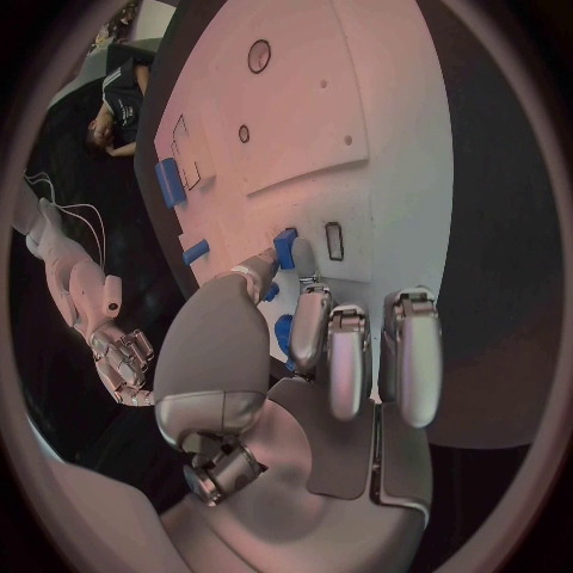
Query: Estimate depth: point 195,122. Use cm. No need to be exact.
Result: 12
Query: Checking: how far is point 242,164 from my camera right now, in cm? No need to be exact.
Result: 13
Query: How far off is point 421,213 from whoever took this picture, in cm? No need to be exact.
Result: 8
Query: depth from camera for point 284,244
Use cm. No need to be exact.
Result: 12
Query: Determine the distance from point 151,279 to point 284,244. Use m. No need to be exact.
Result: 0.99
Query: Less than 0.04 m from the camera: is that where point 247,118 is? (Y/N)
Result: N
